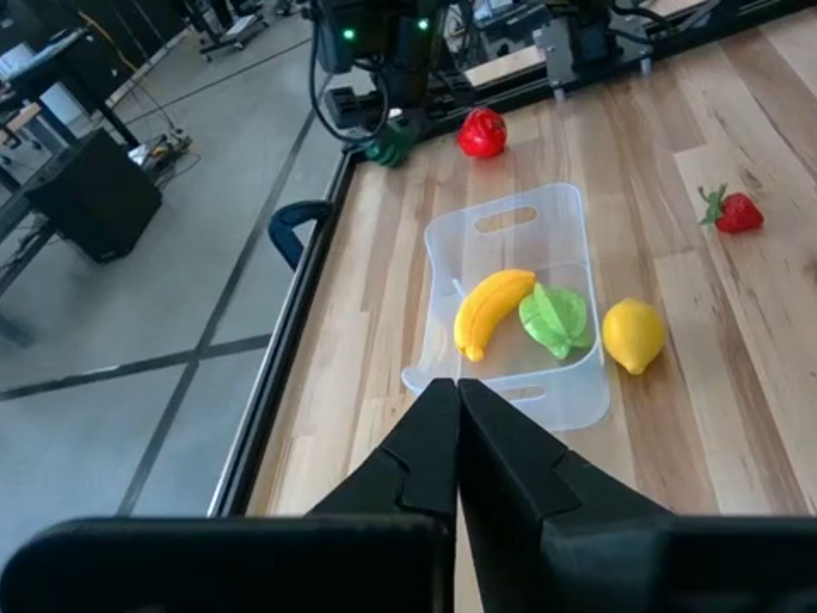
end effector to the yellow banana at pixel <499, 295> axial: 35 centimeters.
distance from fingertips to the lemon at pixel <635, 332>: 32 centimeters.
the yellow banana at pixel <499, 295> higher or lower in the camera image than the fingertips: Higher.
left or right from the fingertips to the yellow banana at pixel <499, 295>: Right.
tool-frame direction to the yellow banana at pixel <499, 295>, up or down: Down.
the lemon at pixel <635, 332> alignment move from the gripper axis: Right by 15 centimeters, down by 9 centimeters.
